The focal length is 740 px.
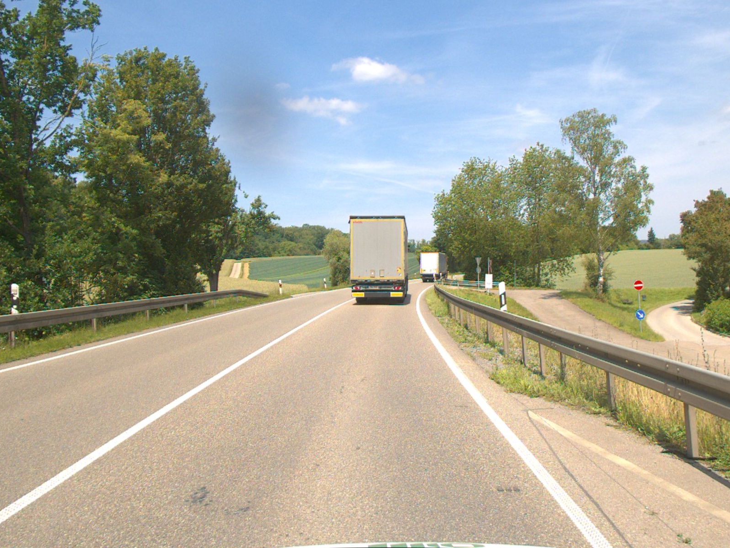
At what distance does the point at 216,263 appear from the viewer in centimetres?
6462

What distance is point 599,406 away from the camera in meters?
8.09

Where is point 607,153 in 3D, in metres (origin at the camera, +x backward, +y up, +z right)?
(-62.89, 9.92, 20.88)

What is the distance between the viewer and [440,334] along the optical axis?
1824cm

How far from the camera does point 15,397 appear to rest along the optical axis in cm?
922

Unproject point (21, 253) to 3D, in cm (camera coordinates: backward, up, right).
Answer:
(-2200, 58, -1011)

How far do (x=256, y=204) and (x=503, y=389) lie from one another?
5425 centimetres

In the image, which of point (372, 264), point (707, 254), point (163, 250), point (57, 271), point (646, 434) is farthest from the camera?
point (707, 254)

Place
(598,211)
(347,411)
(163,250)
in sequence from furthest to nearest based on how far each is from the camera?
(598,211), (163,250), (347,411)

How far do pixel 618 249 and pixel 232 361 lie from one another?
54.1m

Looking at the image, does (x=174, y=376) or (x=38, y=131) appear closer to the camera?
(x=174, y=376)

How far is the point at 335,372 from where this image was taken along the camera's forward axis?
11346mm

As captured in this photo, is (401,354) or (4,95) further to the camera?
(4,95)

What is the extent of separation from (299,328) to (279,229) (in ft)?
144

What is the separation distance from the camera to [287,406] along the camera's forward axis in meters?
8.50

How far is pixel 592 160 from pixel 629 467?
58.0 meters

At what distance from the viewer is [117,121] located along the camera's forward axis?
28676mm

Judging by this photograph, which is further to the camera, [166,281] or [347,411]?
[166,281]

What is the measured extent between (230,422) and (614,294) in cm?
7339

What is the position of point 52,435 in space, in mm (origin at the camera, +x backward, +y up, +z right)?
(-7111, -1467, -2975)

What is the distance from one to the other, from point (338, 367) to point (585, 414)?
4.98 metres

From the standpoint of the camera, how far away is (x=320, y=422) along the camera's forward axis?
758cm

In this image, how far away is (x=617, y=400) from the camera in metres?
7.87
